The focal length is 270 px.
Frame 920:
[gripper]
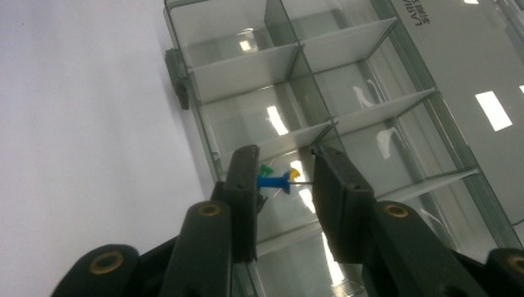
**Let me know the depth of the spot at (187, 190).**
Approximately 16.4 cm.

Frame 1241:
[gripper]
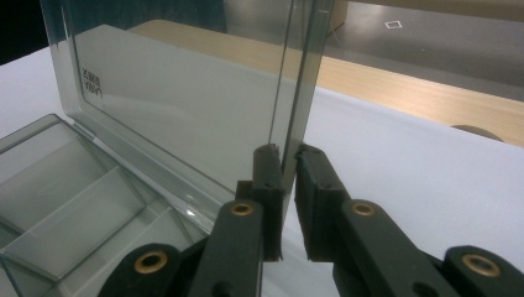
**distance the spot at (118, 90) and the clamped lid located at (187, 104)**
I'd say 7.2 cm.

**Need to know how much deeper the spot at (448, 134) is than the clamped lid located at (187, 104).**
Approximately 7.8 cm.

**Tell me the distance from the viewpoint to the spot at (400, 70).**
Roughly 144.1 cm.

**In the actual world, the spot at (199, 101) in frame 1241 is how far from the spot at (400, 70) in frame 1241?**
approx 158.4 cm

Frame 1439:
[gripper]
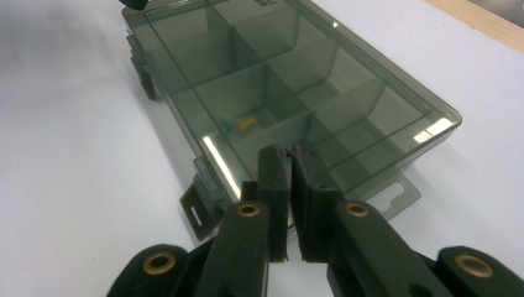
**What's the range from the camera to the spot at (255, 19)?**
Estimated at 20.2 cm.

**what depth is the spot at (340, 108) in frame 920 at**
Close to 18.5 cm.

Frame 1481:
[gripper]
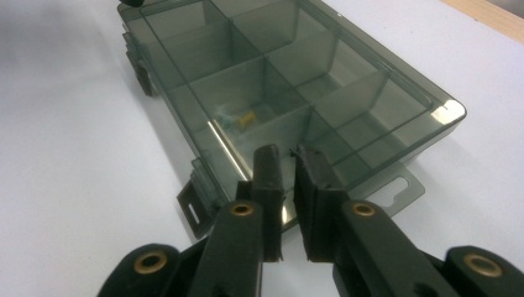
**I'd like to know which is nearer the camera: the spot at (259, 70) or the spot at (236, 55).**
The spot at (259, 70).

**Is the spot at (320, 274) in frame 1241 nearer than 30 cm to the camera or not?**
yes

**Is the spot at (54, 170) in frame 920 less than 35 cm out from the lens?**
yes

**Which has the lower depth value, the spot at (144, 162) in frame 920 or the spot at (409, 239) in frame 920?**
Should be the spot at (409, 239) in frame 920.

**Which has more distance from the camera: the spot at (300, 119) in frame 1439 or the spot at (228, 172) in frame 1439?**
The spot at (300, 119) in frame 1439, by depth.

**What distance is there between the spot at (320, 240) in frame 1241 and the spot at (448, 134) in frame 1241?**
Somewhere around 18.7 cm.

